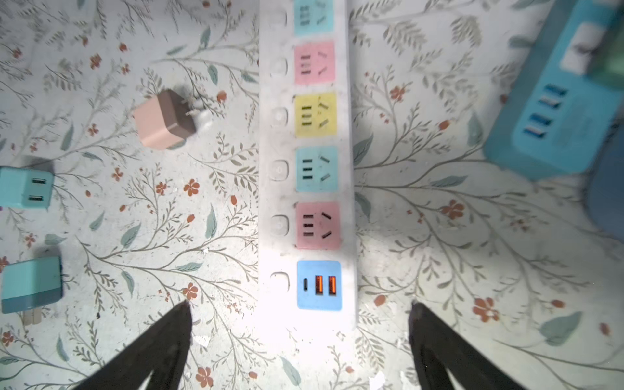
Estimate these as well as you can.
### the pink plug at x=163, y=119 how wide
5.5cm.

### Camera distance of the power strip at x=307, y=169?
17.8cm.

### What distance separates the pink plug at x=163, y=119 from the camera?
20.6cm.

